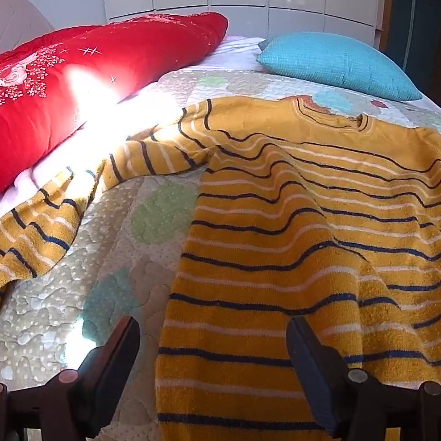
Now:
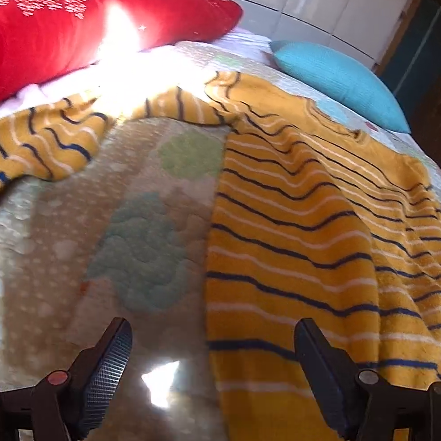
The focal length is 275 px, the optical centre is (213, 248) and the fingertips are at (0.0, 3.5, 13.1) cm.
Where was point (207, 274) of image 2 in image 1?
[159, 351]
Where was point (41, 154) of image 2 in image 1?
[24, 255]
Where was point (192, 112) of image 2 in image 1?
[161, 165]
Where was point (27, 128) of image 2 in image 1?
[18, 224]
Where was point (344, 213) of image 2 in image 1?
[317, 246]
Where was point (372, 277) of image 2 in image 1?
[353, 320]
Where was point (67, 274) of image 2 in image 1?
[51, 361]
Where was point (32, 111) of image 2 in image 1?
[14, 212]
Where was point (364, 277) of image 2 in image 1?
[340, 324]
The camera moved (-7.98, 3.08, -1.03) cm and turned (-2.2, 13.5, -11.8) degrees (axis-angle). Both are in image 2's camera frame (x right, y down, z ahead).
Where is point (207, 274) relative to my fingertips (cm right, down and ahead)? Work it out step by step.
Match in image 1: (159, 351)
Lens distortion: small
With the camera's turn undone = (159, 351) rotated by (2.2, -13.5, 11.8) degrees = (68, 327)
Shift in x = 68 - 207 = -139 px
Pixels from centre = 68 - 213 = -145 px
Depth = (focal length × move right - pixels from centre × move ahead) / shift = (275 × (-7.98) - (-145) × (-1.03)) / (-139) = (-2194.5 - 149.35) / (-139) = -2343.85 / (-139) = 16.9 cm
Right of the camera = (x - centre x) × depth / focal length = (207 - 213) × 16.9 / 275 = -0.4 cm
Down from the camera = (y - centre y) × depth / focal length = (274 - 248) × 16.9 / 275 = 1.6 cm
From the fingertips = (right, down, depth) - fingertips = (-0.4, 1.6, 16.9) - (0.0, 3.5, 13.1) = (-0.4, -1.9, 3.8) cm
Would closing now pinch that exact spot? no
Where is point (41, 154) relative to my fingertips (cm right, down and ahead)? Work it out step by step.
Match in image 1: (24, 255)
Lens distortion: too large to triangulate
Depth by eye ≈ 17.1 cm
Right of the camera ≈ -13.1 cm
Down from the camera ≈ -7.2 cm
From the fingertips = (right, down, depth) - fingertips = (-13.1, -7.2, 17.1) - (0.0, 3.5, 13.1) = (-13.1, -10.7, 4.0) cm
Would closing now pinch that exact spot? no
